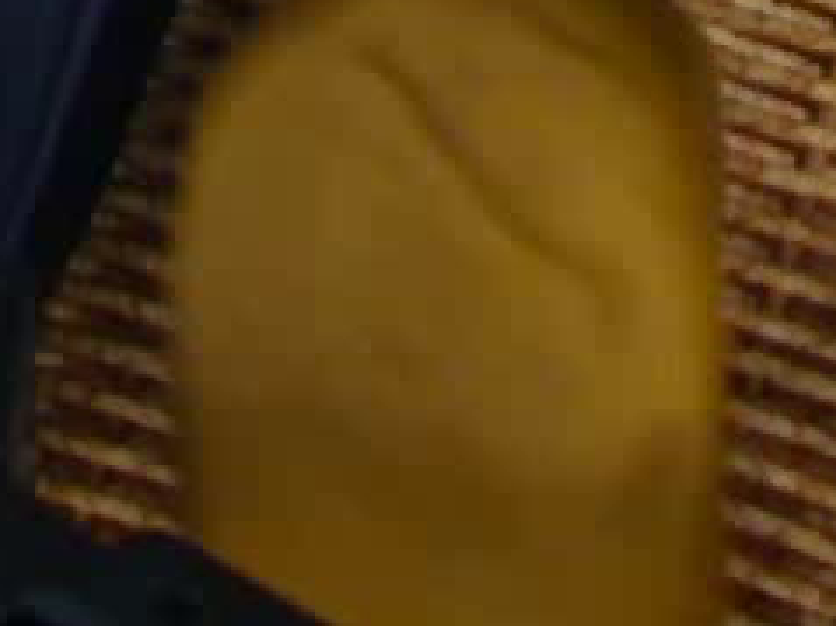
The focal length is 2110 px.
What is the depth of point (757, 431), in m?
0.217
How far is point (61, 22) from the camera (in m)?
0.204
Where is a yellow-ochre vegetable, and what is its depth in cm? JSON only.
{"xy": [463, 288], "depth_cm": 17.4}
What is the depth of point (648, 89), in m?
0.181
